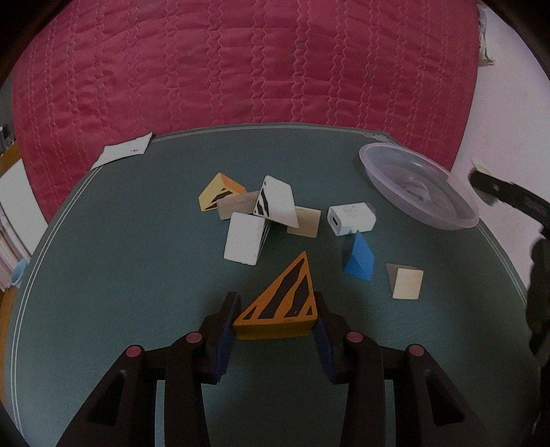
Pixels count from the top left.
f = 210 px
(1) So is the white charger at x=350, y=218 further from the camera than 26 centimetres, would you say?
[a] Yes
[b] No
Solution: [b]
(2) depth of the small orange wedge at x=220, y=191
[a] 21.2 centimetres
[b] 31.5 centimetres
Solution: [a]
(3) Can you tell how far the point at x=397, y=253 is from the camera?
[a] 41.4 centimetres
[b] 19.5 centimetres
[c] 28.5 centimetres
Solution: [b]
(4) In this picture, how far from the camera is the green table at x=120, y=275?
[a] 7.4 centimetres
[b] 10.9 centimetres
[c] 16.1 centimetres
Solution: [c]
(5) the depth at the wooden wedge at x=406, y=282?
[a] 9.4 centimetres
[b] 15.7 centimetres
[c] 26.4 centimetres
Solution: [b]
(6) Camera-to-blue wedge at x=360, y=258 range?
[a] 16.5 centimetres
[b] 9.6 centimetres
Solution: [a]
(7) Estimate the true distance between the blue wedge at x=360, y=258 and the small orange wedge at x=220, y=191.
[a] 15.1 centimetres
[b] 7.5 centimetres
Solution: [a]
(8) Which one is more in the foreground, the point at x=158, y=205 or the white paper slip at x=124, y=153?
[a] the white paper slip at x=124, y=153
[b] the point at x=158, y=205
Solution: [b]
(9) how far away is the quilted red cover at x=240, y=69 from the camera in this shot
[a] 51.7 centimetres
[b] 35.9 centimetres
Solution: [b]
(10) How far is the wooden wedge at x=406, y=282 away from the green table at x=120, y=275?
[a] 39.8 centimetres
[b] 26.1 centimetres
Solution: [b]
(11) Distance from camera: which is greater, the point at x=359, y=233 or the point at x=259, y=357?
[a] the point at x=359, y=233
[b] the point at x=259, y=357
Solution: [a]
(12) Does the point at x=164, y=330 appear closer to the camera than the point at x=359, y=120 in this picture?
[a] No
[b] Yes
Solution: [b]
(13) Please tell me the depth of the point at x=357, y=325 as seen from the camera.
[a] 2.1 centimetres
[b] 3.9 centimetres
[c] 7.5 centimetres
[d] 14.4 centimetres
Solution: [d]
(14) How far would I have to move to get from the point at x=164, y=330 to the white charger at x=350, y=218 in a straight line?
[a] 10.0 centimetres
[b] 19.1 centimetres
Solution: [b]
